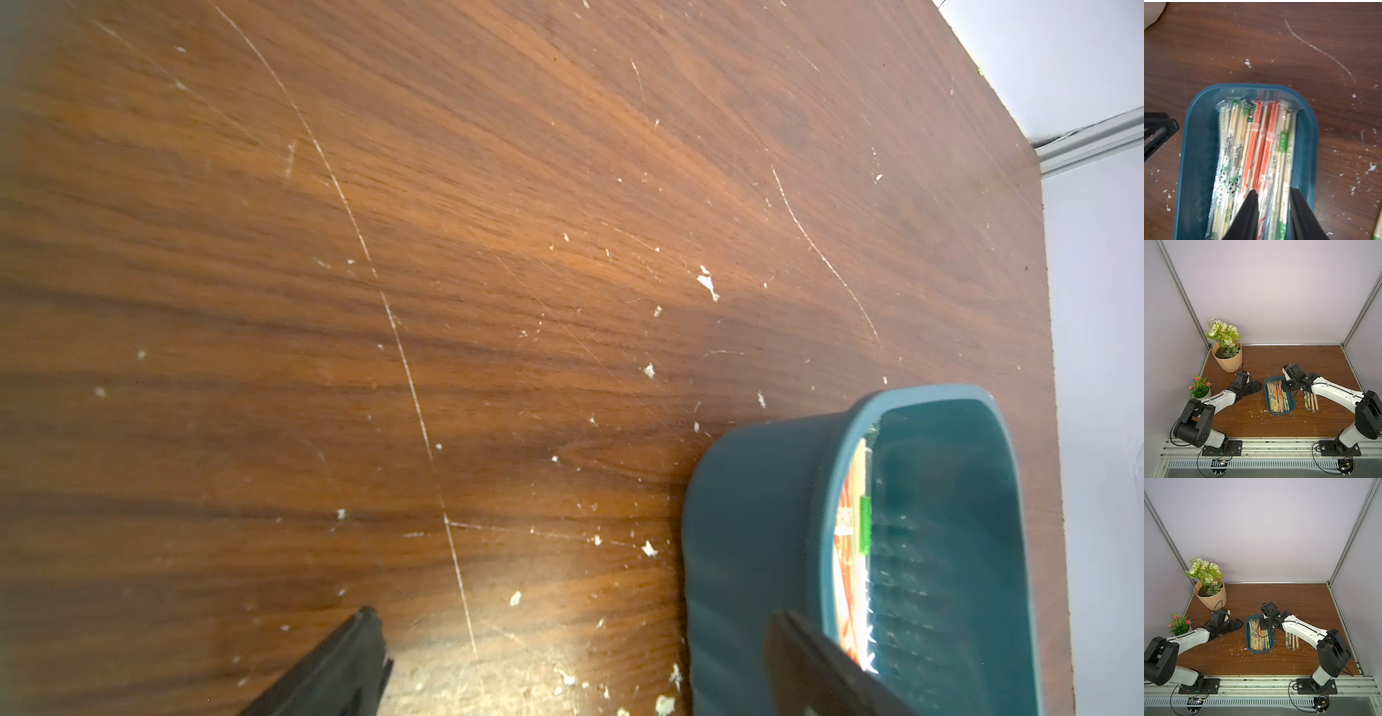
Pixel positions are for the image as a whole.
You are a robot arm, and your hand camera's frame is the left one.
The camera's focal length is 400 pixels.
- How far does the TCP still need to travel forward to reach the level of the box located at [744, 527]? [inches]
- 1.3 in
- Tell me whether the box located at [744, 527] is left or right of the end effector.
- Right
